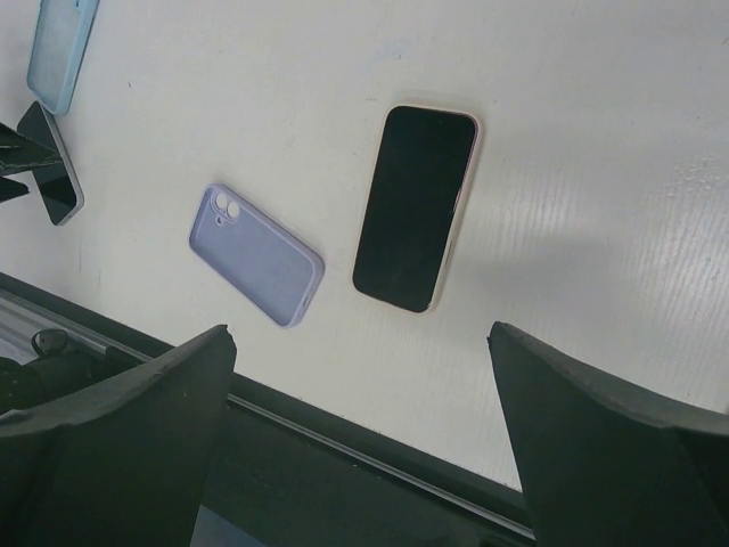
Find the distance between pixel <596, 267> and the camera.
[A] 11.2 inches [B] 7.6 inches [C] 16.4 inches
[A] 11.2 inches
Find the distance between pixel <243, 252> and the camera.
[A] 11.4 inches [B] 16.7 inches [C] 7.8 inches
[B] 16.7 inches
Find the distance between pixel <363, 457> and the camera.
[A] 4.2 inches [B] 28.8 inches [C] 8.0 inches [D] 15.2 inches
[D] 15.2 inches
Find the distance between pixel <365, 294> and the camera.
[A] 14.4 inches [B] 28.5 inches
[A] 14.4 inches
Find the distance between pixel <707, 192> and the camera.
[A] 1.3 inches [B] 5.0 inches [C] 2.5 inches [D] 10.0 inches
[D] 10.0 inches
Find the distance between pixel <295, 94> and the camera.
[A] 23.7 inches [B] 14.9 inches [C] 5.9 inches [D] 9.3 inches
[B] 14.9 inches
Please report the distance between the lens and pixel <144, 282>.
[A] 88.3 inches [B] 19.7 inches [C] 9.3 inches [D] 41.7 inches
[B] 19.7 inches
